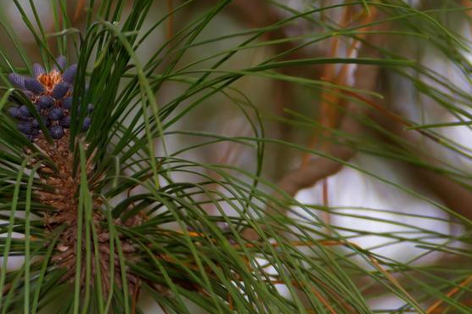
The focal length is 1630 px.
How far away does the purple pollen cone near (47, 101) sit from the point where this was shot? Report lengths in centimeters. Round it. 78 cm
